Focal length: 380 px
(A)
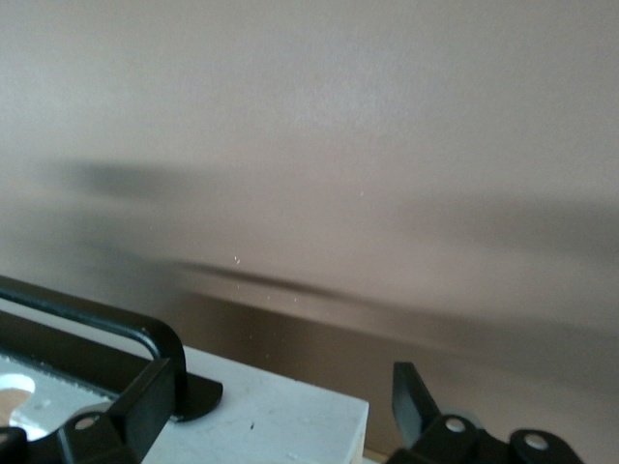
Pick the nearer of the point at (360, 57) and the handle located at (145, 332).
The handle located at (145, 332).
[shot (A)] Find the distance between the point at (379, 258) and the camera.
271 mm.
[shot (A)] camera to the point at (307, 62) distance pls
260 mm.
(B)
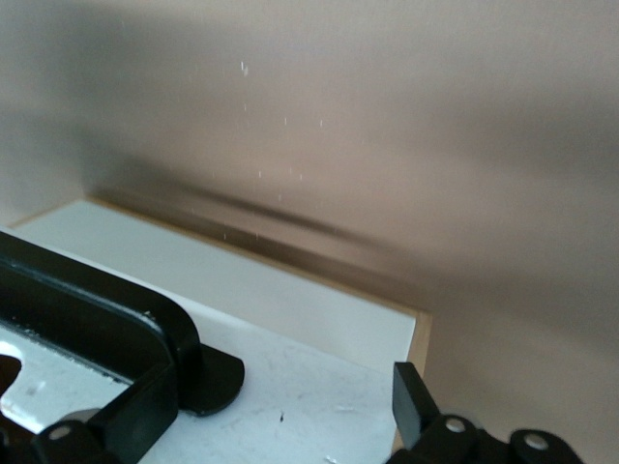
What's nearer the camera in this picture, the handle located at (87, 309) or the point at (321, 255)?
The handle located at (87, 309).
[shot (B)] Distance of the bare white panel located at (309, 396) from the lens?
173 mm.
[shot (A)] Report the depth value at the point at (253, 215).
305 mm.
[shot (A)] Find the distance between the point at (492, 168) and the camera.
230 mm.
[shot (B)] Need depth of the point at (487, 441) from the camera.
102 mm.
